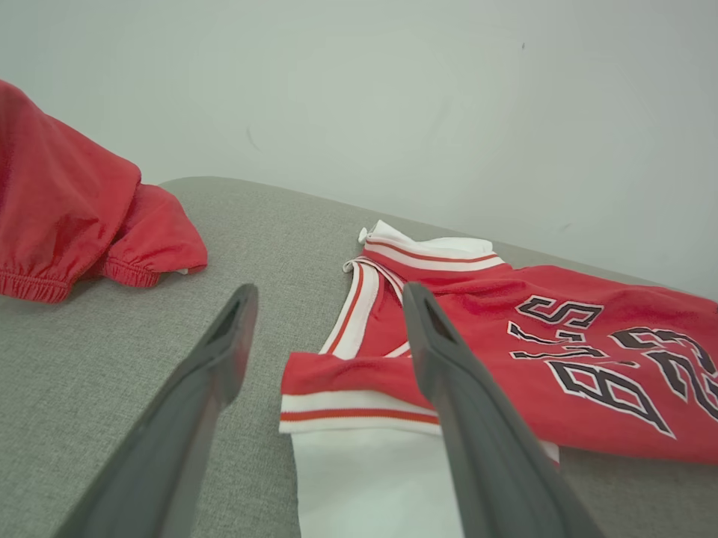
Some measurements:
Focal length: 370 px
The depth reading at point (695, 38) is 48.4 cm.
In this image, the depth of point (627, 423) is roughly 20.0 cm.
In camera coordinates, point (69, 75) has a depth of 56.7 cm.
